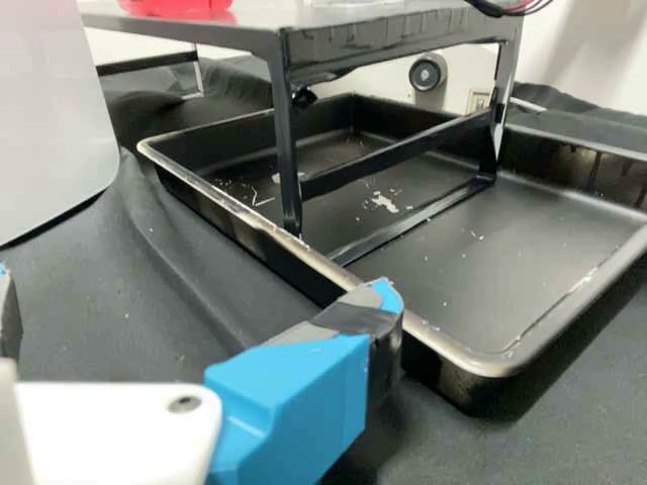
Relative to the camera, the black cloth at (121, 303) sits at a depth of 29.5 centimeters.
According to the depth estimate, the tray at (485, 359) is 18.5 centimeters from the camera.
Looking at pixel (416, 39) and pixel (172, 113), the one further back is pixel (172, 113).
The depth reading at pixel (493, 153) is 42.4 centimeters.
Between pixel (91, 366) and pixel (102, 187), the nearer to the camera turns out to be pixel (91, 366).
